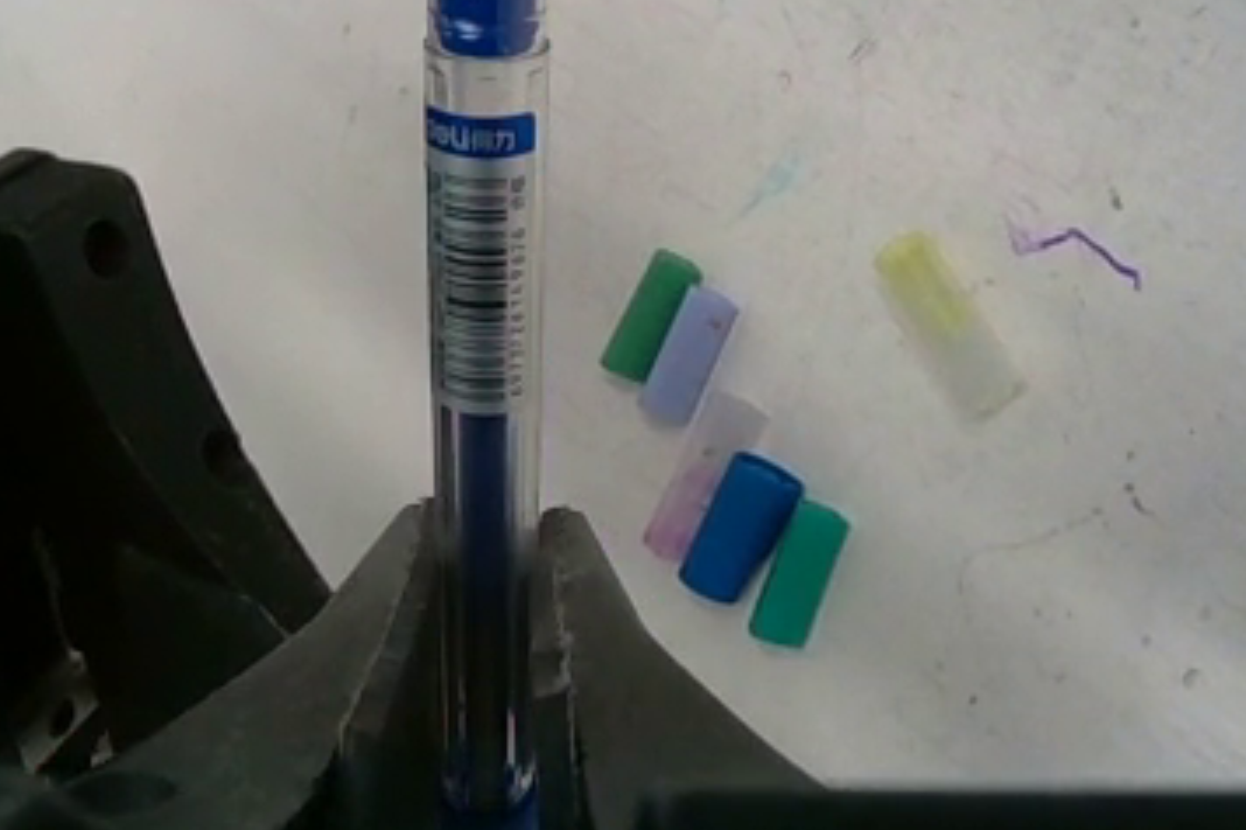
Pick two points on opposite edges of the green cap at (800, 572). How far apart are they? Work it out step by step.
Actual size ~ 3.1 cm
Endpoints: (773, 641), (827, 508)
Size in the image = sqrt((827 - 773)**2 + (641 - 508)**2) = 144 px
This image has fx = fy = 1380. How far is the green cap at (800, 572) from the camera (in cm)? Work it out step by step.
Depth = focal length * actual size / size in the image = 1380 * 3.1 / 144 = 29.7 cm
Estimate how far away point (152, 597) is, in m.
0.184
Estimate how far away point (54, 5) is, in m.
0.520
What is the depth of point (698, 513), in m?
0.314
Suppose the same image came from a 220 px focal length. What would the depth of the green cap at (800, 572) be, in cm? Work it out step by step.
Depth = focal length * actual size / size in the image = 220 * 3.1 / 144 = 4.7 cm
